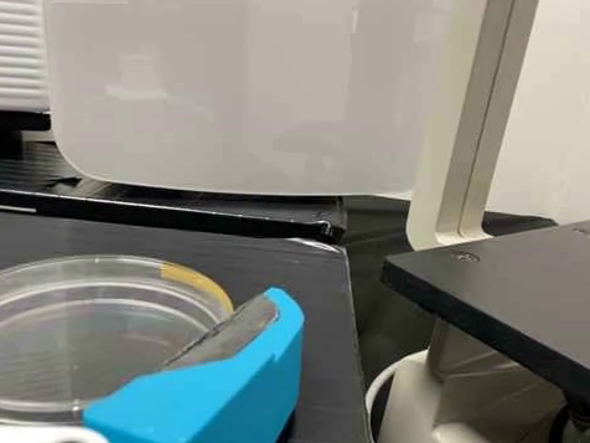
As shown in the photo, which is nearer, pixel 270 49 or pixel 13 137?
pixel 270 49

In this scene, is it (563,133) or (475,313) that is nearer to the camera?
(475,313)

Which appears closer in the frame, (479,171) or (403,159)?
(479,171)

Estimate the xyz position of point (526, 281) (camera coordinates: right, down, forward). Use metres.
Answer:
(0.088, 0.023, 0.217)

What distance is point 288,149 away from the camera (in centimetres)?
37.3

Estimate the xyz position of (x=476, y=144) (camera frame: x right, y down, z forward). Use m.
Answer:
(0.092, -0.039, 0.291)

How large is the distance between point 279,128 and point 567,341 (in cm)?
23.8

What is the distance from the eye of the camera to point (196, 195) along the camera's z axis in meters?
0.38

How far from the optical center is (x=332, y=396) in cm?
16.0

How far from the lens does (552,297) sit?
0.20 meters

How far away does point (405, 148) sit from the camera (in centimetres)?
38.6

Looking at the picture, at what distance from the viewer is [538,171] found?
825 mm

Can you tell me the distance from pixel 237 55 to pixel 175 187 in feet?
0.31

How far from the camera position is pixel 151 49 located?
341 mm

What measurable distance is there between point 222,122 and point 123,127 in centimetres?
6.2

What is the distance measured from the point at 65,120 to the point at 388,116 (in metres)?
0.21

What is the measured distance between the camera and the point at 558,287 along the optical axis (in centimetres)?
21.3

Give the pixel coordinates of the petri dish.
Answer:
(63, 325)
